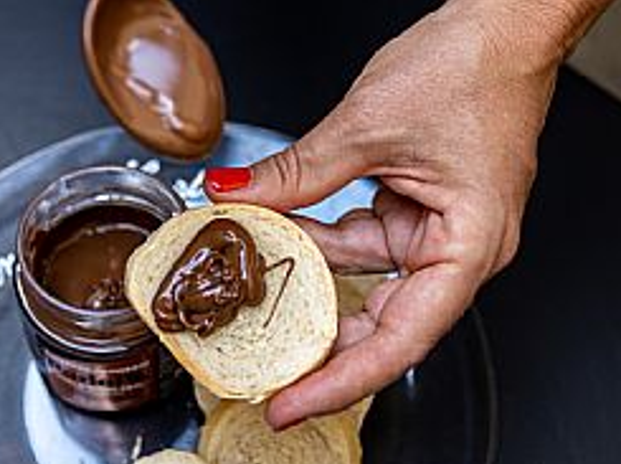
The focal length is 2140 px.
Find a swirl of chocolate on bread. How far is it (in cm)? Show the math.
Position in the image: (211, 280)
Opposite edges: (160, 328), (254, 242)
Apparent size = sqrt((254 - 160)**2 + (328 - 242)**2) = 127 px
Real size ~ 3.6 cm
Distance = focal length * real size / apparent size = 2140 * 3.6 / 127 = 60.7 cm
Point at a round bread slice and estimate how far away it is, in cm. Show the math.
Position in the image: (257, 328)
Opposite edges: (148, 239), (325, 356)
Apparent size = sqrt((325 - 148)**2 + (356 - 239)**2) = 212 px
Real size ~ 6.1 cm
Distance = focal length * real size / apparent size = 2140 * 6.1 / 212 = 61.6 cm
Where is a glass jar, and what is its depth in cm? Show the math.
Position in the image: (92, 328)
Opposite edges: (87, 168), (97, 412)
Apparent size = sqrt((97 - 87)**2 + (412 - 168)**2) = 244 px
Real size ~ 7.2 cm
Distance = focal length * real size / apparent size = 2140 * 7.2 / 244 = 63.1 cm
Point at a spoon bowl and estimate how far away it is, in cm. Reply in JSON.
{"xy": [150, 67], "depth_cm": 70.6}
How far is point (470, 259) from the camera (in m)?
0.61
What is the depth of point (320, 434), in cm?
63.7
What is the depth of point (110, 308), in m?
0.63
